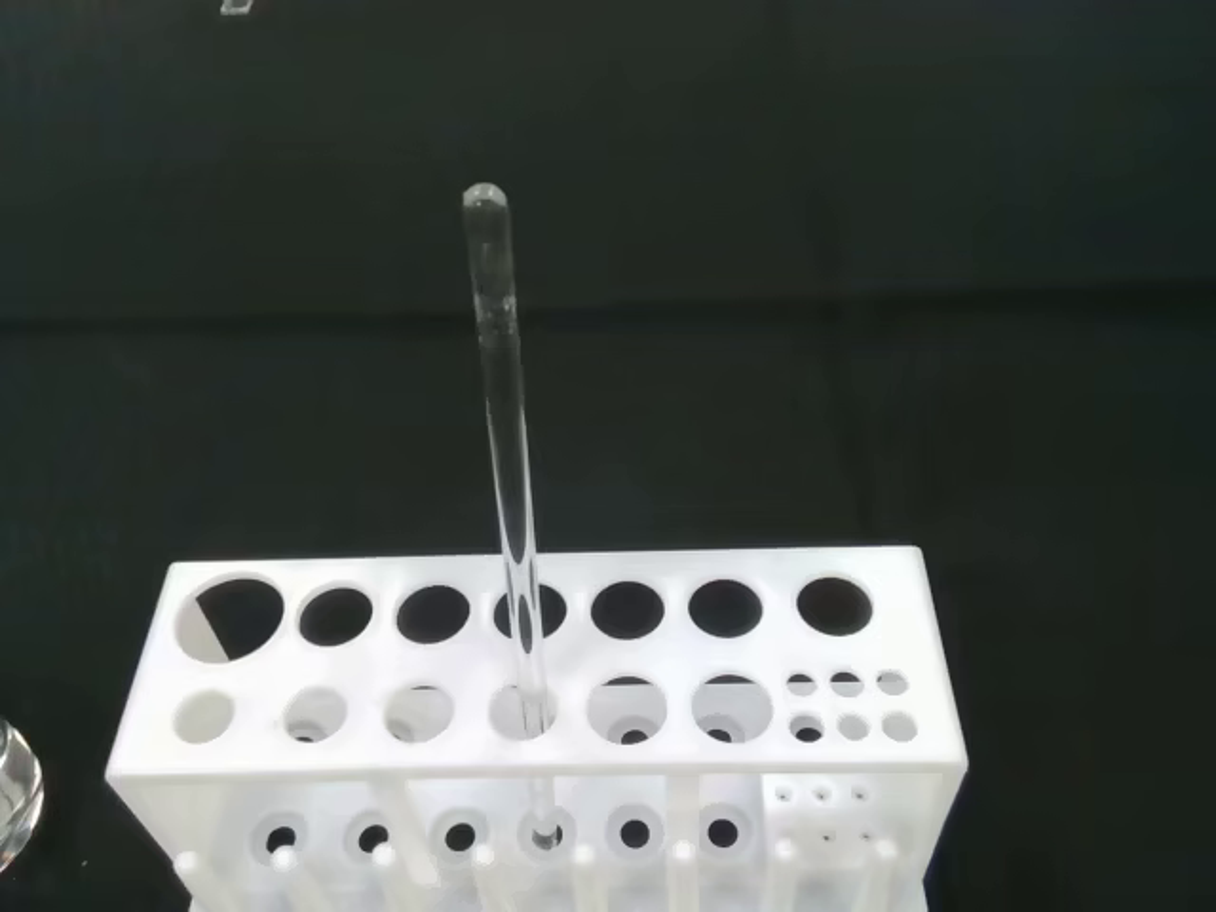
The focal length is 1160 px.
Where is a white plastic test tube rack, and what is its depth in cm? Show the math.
Pixel: (797, 656)
Edges: (118, 728), (960, 728)
Apparent size = 960 − 118 = 842 px
Actual size ≈ 22.6 cm
Depth = focal length × actual size ÷ apparent size = 1160 × 22.6 ÷ 842 = 31.1 cm
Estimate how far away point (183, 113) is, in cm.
67.9
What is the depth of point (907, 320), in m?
0.544
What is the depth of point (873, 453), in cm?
49.0
